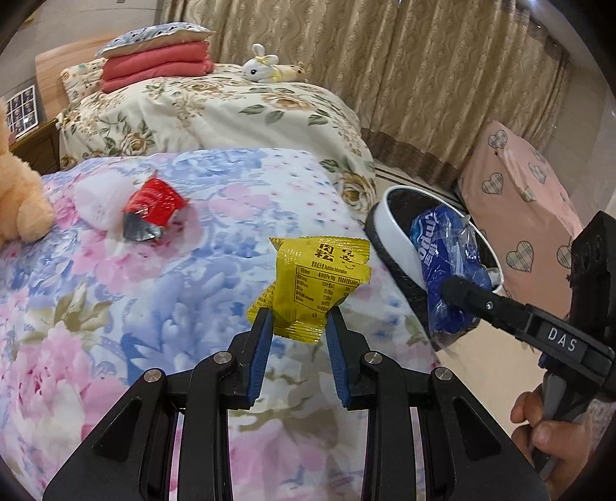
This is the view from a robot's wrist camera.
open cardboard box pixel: Not in this picture.
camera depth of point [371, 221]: 274mm.
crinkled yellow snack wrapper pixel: [308, 281]
